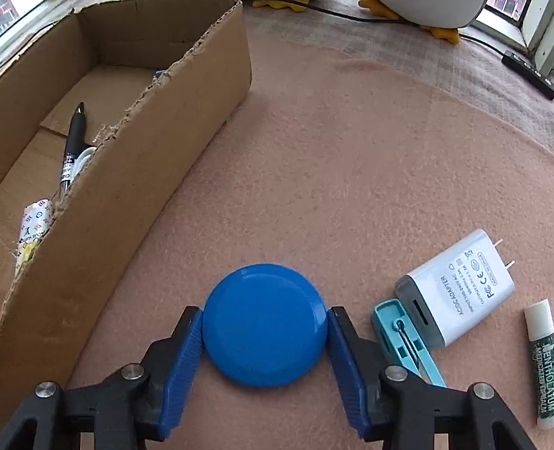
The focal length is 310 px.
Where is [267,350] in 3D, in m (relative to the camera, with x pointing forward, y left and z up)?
(0.107, 0.003, -0.046)

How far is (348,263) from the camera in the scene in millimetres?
136

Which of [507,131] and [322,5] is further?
[322,5]

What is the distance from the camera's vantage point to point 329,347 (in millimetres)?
111

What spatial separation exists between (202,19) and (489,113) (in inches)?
8.23

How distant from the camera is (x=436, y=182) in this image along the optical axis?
0.154 metres

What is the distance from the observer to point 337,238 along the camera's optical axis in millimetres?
141

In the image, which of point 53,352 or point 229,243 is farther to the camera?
point 229,243

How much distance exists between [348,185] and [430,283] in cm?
6.7

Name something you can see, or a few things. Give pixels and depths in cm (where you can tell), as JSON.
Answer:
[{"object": "box", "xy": [143, 168], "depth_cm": 11.2}, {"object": "white AC adapter", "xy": [455, 287], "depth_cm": 10.7}, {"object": "round blue disc", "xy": [264, 324], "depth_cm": 11.0}, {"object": "lip balm stick", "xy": [544, 366]}, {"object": "teal clip", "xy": [405, 341], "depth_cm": 10.6}]

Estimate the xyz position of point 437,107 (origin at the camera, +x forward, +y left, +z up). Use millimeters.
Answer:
(180, -112, 82)

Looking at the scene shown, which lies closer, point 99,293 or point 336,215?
point 99,293

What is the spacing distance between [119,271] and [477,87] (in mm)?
284

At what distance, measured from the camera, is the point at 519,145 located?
0.168 m

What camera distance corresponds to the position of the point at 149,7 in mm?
152

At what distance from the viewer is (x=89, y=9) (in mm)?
162

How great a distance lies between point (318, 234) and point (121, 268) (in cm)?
9.3

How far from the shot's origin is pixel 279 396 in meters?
0.112
